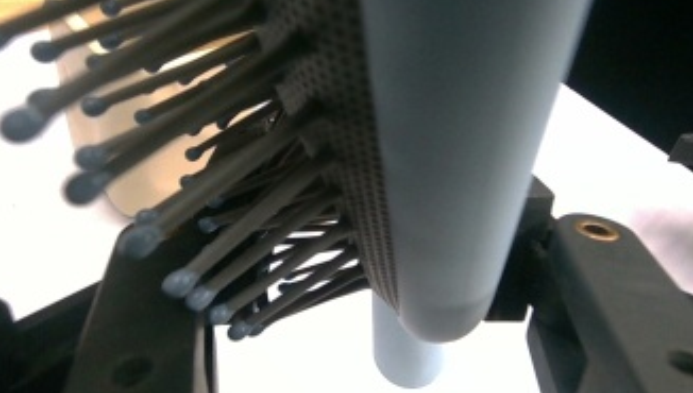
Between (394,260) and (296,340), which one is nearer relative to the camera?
(394,260)

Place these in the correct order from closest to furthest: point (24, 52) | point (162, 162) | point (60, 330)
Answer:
point (60, 330) → point (162, 162) → point (24, 52)

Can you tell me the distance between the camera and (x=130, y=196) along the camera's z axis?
0.769 feet

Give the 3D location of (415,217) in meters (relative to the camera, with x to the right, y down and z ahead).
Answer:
(0.009, 0.003, 0.060)

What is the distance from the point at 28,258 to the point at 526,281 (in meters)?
0.237

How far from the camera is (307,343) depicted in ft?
0.793

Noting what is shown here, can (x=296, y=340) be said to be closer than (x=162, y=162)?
No

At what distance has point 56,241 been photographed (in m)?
0.234

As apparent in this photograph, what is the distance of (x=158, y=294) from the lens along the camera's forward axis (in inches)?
2.59

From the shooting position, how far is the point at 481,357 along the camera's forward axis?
0.883 feet

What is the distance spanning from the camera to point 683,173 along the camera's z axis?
488 mm

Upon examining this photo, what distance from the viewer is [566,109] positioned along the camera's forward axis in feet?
1.645

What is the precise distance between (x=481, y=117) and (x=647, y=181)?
49.2 centimetres

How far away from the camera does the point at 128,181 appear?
226mm

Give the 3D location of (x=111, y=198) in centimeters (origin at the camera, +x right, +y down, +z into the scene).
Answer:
(-12.8, 0.1, 24.7)

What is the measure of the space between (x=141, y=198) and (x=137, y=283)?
0.183 meters

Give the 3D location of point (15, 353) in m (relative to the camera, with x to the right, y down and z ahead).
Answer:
(-0.046, 0.022, 0.063)

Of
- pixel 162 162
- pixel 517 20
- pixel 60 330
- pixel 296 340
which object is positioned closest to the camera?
pixel 517 20

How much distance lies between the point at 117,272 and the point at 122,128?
145 millimetres

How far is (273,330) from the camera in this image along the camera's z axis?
0.240 meters

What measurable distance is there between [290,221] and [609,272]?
1.89 inches

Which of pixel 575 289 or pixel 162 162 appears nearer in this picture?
pixel 575 289
